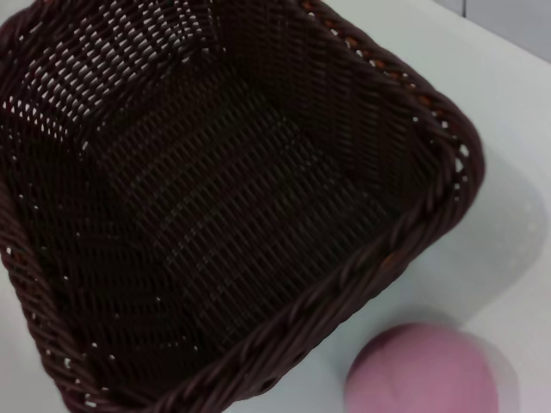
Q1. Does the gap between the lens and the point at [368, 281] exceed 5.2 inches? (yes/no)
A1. yes

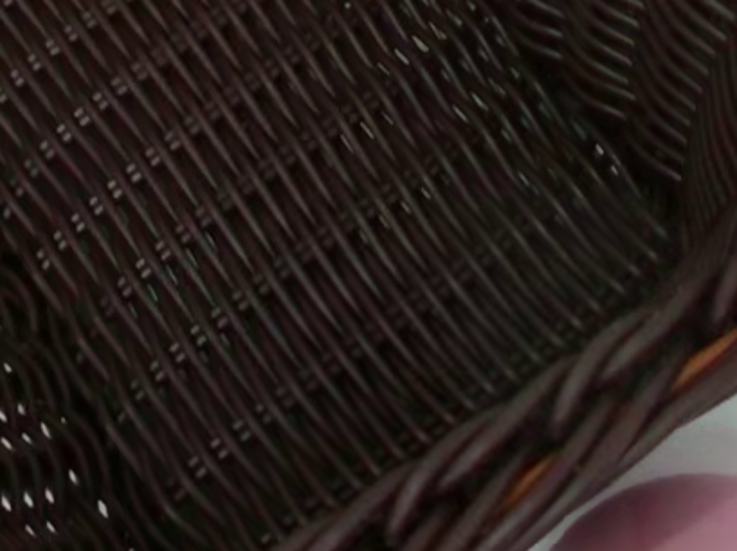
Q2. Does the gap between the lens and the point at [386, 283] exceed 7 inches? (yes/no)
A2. yes

